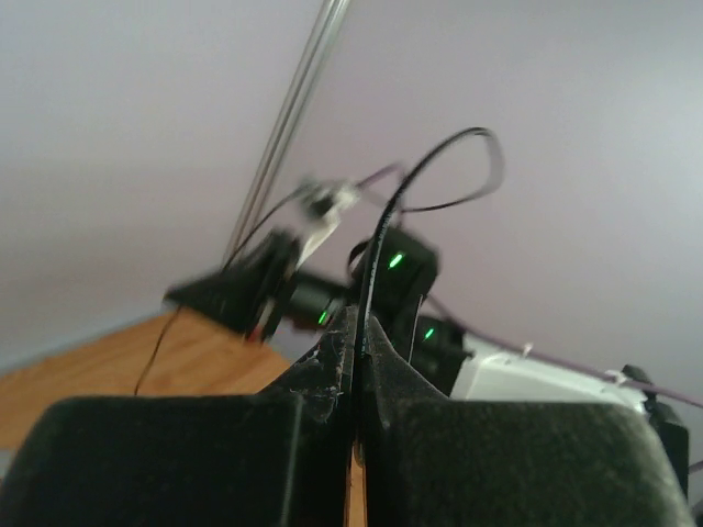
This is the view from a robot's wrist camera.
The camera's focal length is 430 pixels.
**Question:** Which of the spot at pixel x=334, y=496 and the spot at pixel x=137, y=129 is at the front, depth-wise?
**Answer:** The spot at pixel x=334, y=496.

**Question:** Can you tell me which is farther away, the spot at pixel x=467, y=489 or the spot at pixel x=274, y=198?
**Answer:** The spot at pixel x=274, y=198.

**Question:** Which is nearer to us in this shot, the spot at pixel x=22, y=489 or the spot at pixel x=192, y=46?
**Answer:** The spot at pixel x=22, y=489.

